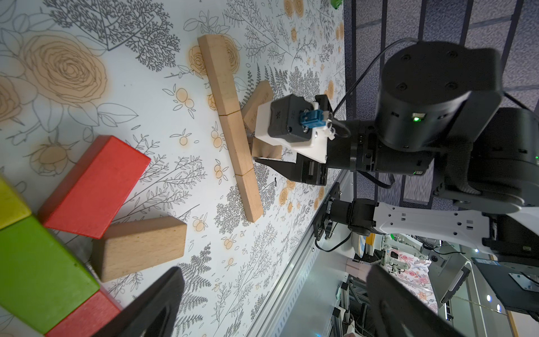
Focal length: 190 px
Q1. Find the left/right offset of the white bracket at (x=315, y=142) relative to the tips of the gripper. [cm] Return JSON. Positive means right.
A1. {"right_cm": 4.2}

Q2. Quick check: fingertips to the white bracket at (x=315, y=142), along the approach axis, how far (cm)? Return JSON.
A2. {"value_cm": 11.1}

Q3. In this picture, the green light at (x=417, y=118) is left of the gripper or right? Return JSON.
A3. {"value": "right"}

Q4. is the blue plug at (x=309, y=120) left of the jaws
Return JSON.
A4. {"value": false}

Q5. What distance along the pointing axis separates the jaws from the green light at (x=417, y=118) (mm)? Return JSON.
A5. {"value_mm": 81}

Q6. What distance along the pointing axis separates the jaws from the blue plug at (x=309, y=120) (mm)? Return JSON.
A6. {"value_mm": 90}

